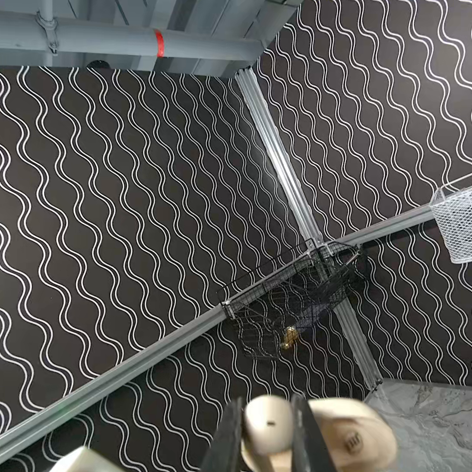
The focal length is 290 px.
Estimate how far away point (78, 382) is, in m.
0.480
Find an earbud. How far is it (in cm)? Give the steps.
Location: (268, 413)
Edges: (244, 426), (293, 423)
Span in pixels = √((293 - 244)² + (426 - 423)²) = 49 px
Real span ≈ 1.4 cm
Distance = focal length × real span / span in pixels = 290 × 1.4 / 49 = 8.3 cm
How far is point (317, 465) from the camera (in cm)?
6.4
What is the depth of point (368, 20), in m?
0.610
